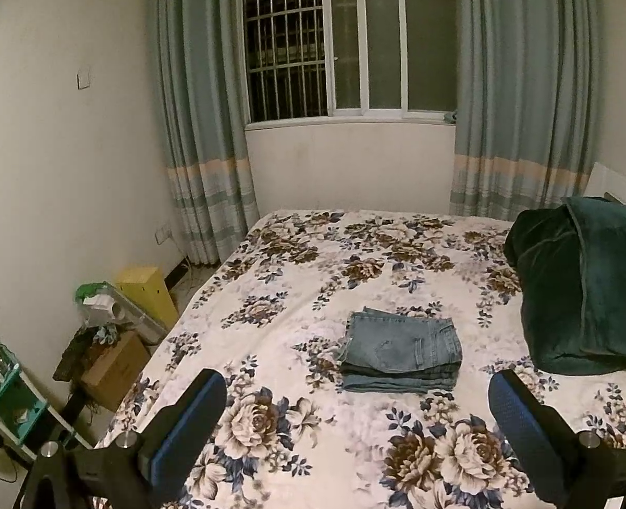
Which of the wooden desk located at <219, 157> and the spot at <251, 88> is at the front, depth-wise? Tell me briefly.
This photo doesn't show any wooden desk.

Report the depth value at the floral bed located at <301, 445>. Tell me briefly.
0.68 m, roughly.

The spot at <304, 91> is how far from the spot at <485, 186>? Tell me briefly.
My estimate is 1.32 m.

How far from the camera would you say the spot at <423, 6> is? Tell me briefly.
Depth: 1.39 m.

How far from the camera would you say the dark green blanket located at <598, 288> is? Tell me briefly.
Around 0.68 m.

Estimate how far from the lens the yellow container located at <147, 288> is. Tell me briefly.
Estimated at 1.69 m.

